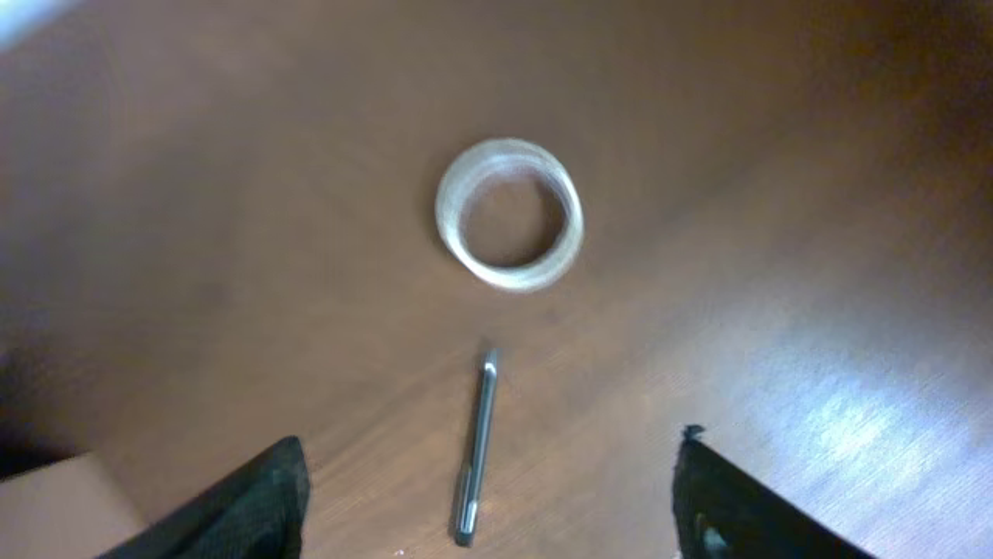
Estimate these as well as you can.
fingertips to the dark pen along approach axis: 20 cm
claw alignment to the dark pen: 2 cm to the left; 21 cm down
